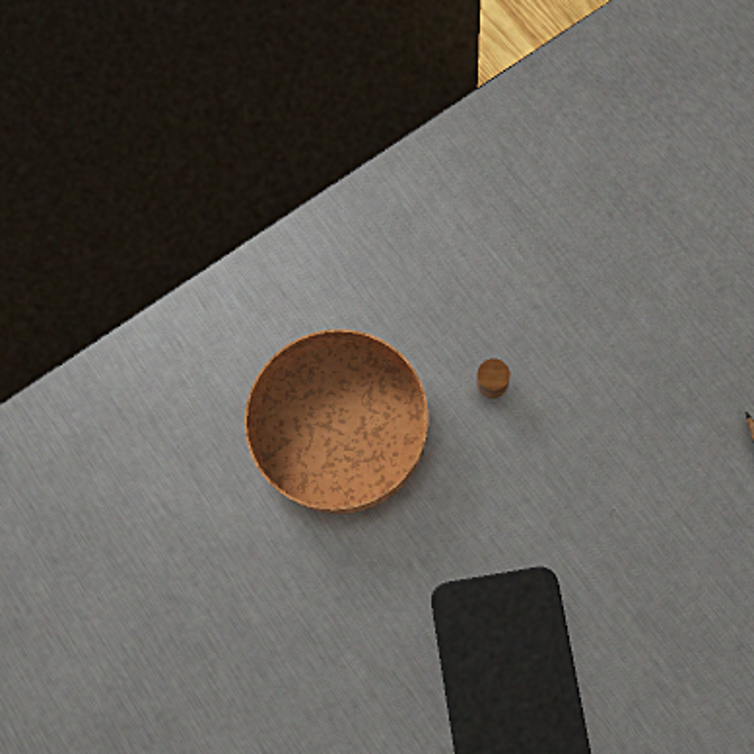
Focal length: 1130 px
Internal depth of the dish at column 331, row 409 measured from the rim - 3 centimeters
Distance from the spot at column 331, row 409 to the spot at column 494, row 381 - 10 centimeters
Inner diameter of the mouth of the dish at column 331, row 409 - 11 centimeters
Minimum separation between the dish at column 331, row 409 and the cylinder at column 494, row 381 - 3 centimeters
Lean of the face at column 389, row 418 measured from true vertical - 90°
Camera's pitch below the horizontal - 75°
